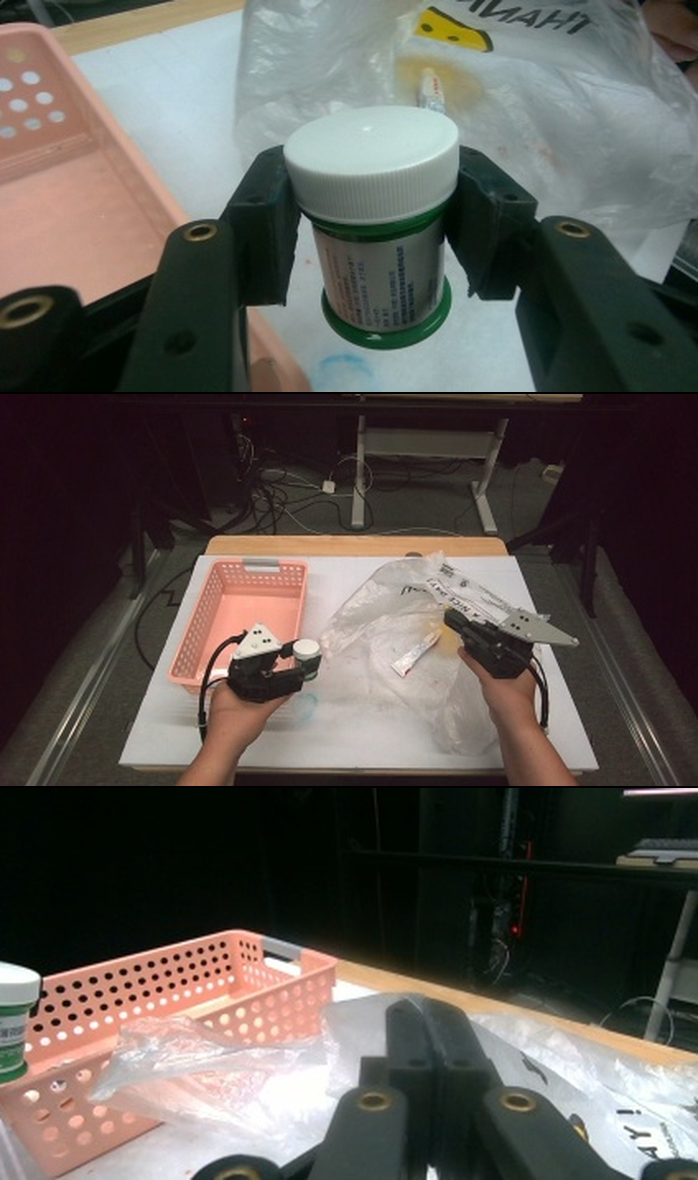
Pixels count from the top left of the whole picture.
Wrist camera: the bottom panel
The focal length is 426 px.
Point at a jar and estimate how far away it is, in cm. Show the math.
Location: (2, 1030)
Edge pixels: (7, 964), (7, 1081)
Span in the image = 1081 − 964 = 117 px
True span ≈ 6.0 cm
Depth = focal length × true span ÷ span in the image = 426 × 6.0 ÷ 117 = 21.8 cm
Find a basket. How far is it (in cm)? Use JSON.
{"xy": [170, 988], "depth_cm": 50.7}
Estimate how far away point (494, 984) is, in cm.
204.0
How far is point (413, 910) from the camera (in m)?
1.45
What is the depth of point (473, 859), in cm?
113.9
